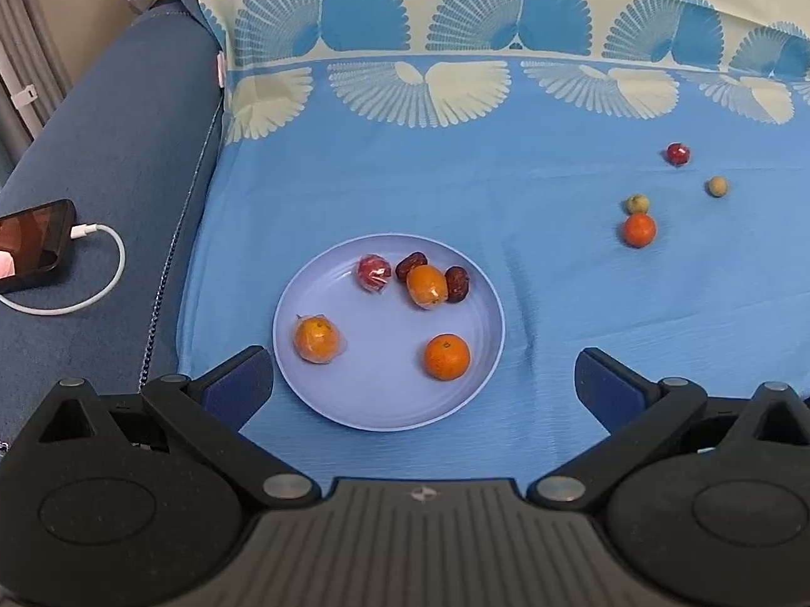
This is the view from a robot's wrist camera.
Does the blue sheet at (722, 309) or the lavender plate at (316, 403) sit farther from the camera?
Answer: The blue sheet
Width across the lavender plate at (316, 403), please. Roughly is fine. Say it as you would aloud.
Answer: Twenty centimetres
Not the pixel distance, the real one: how far is the loose orange at (639, 231) from the lavender plate at (316, 403)? Roughly is fine. Say it as you would aloud.
Answer: Thirty-seven centimetres
